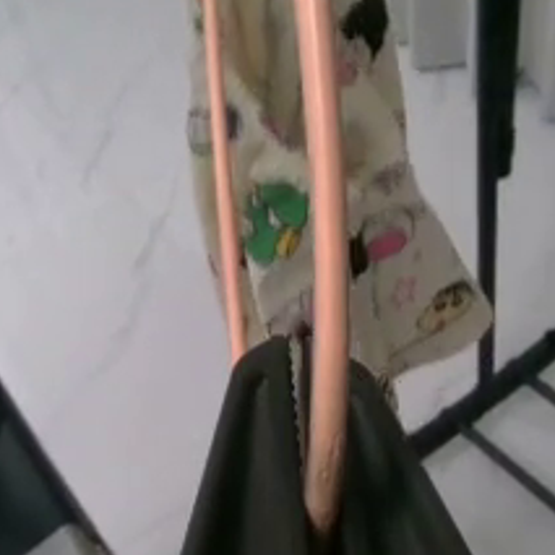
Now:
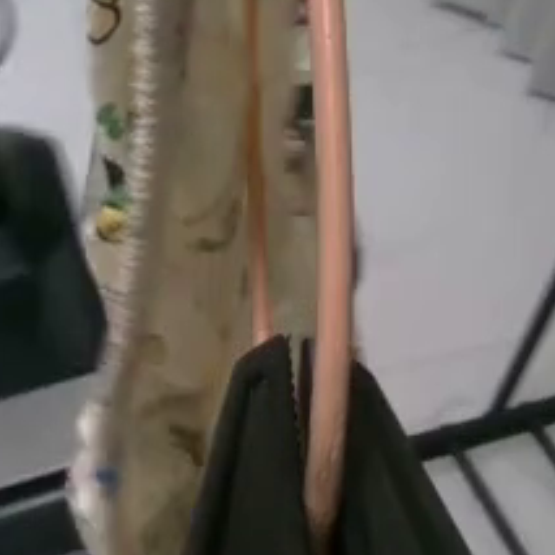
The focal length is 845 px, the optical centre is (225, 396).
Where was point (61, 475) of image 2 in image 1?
out of view
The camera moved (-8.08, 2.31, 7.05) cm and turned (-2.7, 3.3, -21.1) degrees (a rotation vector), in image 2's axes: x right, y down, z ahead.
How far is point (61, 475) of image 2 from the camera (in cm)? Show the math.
Match in image 1: out of view, so can't triangulate
Estimated depth ≈ 39.8 cm
